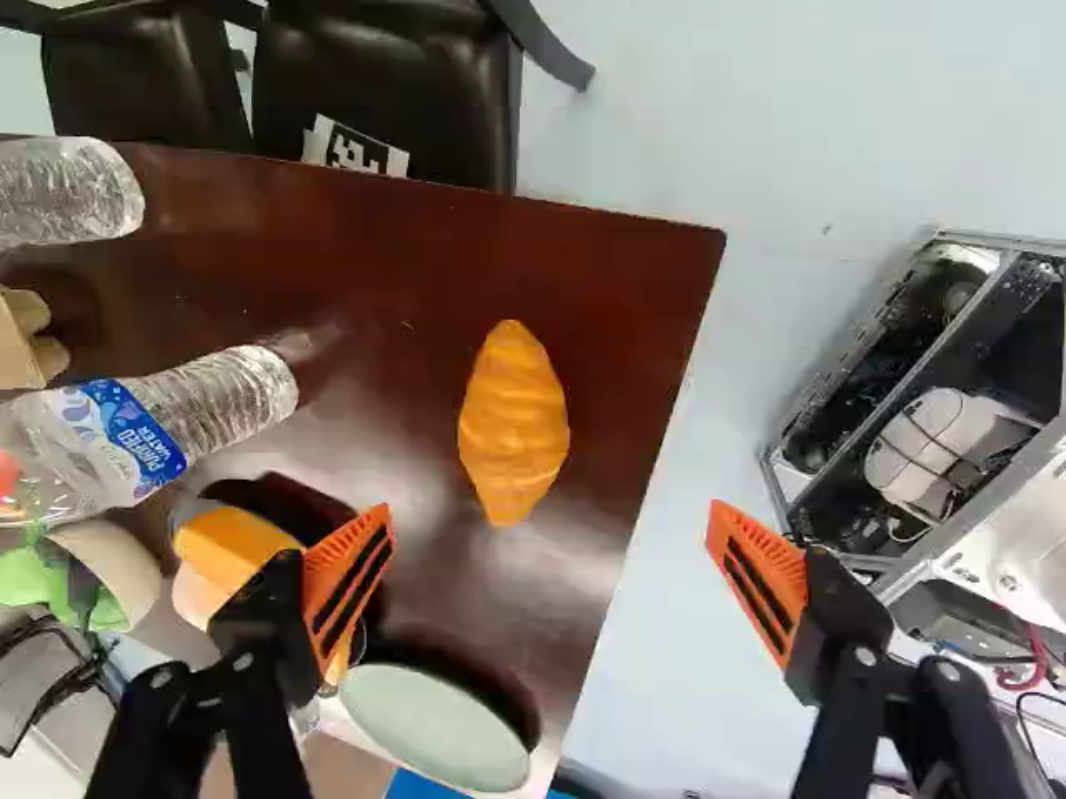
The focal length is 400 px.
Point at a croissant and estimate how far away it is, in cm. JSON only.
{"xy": [512, 423], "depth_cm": 22.8}
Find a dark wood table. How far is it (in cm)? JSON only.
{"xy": [633, 298], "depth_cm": 22.0}
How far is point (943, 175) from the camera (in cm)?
71.0
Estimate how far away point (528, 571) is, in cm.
34.1
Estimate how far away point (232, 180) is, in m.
0.25
